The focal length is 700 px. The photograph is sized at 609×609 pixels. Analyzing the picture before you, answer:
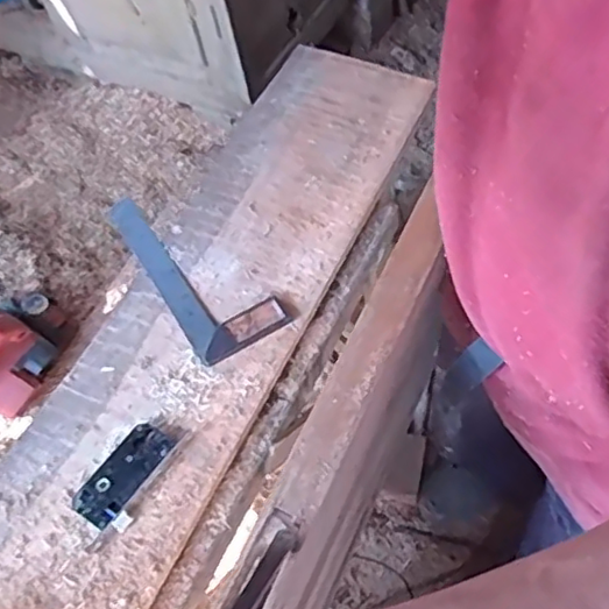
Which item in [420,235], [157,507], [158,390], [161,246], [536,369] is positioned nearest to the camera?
[536,369]

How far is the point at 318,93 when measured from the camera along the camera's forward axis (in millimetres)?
1119

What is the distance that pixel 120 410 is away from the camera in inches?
33.53

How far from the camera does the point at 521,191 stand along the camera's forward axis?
0.998 ft

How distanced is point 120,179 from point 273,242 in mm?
742

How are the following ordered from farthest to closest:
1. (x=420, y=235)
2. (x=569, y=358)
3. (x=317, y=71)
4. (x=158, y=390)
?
(x=317, y=71)
(x=158, y=390)
(x=420, y=235)
(x=569, y=358)

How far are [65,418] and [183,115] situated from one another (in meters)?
0.982

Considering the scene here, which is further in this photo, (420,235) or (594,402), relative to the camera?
(420,235)

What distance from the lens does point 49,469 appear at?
826 millimetres

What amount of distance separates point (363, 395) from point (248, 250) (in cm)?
57.5

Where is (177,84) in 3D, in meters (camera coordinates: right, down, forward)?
(-0.275, -0.483, 1.612)

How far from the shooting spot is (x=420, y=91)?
3.547 ft

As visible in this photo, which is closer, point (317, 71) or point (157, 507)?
point (157, 507)

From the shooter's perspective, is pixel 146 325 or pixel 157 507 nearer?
pixel 157 507

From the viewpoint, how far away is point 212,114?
1.633 meters

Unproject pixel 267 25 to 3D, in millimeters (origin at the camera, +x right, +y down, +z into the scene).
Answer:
(-73, -582, 1520)

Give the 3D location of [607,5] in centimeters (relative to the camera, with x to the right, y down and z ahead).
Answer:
(9.8, -9.6, 22.4)

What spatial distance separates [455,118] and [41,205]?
1364mm

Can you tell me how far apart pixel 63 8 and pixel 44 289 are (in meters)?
0.663

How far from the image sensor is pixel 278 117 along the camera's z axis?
1102 millimetres

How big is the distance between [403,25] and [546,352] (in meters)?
1.920

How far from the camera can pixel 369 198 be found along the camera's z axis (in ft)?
3.288

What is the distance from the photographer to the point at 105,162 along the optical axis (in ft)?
5.334
